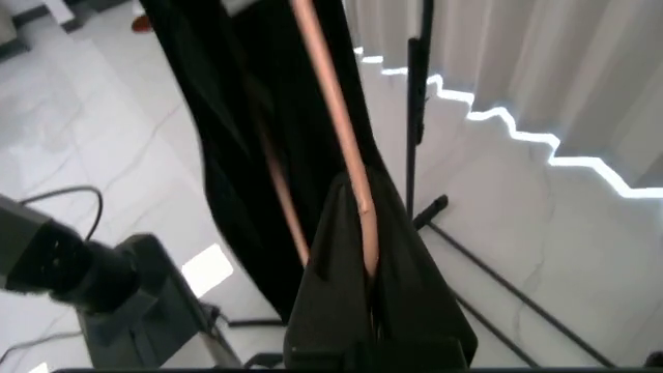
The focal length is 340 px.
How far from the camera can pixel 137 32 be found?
2.556 metres

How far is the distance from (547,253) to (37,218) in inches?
50.75

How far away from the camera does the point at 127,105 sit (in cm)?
203.4

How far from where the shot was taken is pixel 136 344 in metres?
0.430

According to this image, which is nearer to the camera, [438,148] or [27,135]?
[438,148]

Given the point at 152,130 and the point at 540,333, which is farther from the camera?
the point at 152,130

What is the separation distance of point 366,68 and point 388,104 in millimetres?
319

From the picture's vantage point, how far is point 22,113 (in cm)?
229.0

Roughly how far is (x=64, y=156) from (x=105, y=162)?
336 millimetres

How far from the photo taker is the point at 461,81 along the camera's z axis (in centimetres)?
156.4

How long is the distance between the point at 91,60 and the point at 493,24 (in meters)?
2.718

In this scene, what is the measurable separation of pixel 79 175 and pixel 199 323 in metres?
1.786

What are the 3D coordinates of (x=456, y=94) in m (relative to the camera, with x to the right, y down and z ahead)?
(0.603, -0.433, 1.587)

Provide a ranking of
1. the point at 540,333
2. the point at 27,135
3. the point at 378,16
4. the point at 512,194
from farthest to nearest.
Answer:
the point at 27,135
the point at 378,16
the point at 512,194
the point at 540,333

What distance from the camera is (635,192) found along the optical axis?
3.766 ft

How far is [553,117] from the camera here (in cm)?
132.9

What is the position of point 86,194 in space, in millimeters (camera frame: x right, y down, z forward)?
(-1205, 41, 1648)

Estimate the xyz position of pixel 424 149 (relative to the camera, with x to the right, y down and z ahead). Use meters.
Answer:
(0.411, -0.158, 1.453)

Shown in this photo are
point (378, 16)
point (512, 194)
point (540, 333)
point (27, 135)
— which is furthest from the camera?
point (27, 135)

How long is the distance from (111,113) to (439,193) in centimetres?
195.8

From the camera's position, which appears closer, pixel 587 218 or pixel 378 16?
pixel 587 218

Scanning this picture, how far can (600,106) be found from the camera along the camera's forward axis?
1.131m

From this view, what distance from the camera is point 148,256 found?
0.499 m
